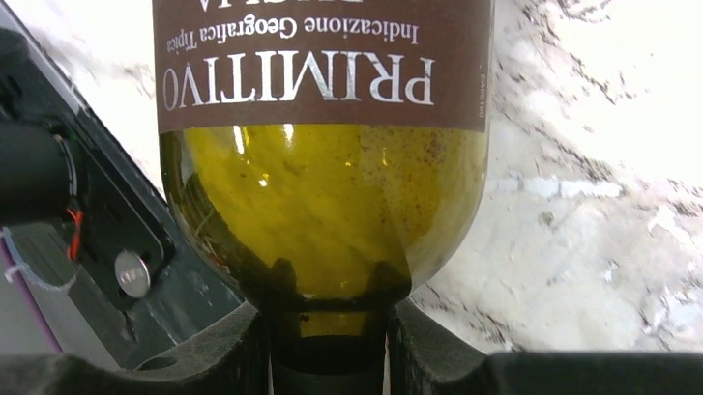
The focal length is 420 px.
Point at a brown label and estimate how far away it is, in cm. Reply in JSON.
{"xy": [270, 58], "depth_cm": 7.6}
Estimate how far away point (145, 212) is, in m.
0.25
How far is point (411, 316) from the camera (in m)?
0.10
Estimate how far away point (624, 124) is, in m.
0.15
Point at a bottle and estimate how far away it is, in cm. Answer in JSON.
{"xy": [323, 87], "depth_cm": 7.7}
